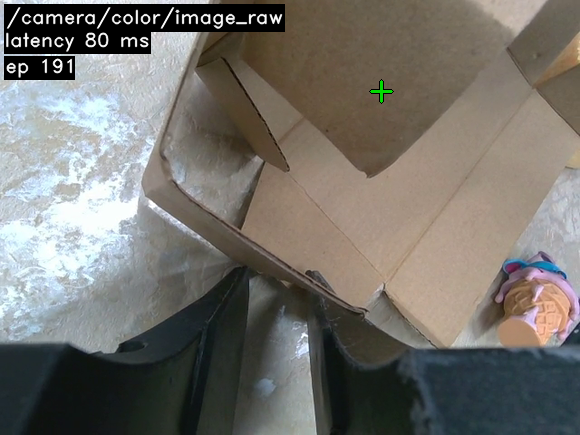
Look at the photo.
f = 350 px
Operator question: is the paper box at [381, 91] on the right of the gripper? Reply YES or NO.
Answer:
YES
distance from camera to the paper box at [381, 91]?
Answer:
Approx. 69 mm
